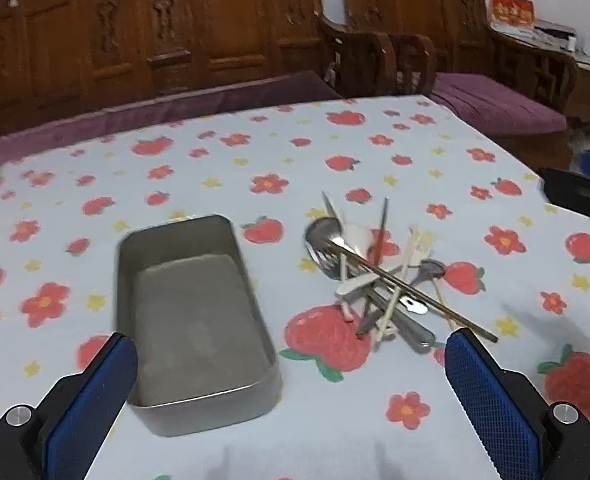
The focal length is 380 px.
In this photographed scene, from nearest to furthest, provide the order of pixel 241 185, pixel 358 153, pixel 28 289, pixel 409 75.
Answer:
pixel 28 289 < pixel 241 185 < pixel 358 153 < pixel 409 75

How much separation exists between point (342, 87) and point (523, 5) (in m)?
1.162

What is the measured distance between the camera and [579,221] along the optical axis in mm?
457

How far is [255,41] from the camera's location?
4.150ft

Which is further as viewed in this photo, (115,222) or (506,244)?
(115,222)

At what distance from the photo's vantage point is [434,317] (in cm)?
34.8

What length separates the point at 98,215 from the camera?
0.496 m

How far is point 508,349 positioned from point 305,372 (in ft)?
0.635

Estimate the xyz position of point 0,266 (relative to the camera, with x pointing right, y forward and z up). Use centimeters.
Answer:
(-40.8, 41.2, -4.1)

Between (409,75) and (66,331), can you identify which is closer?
(66,331)

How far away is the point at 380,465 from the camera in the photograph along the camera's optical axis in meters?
0.241

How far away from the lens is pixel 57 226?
480mm

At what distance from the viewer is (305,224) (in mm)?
467

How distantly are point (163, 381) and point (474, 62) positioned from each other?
1.731 m

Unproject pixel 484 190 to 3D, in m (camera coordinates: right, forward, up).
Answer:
(0.288, 0.523, 0.074)

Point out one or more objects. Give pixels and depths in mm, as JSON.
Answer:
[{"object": "empty rectangular metal tin", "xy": [192, 320], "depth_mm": 351}]

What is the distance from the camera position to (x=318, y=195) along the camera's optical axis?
20.33 inches

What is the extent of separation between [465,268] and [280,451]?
0.279m
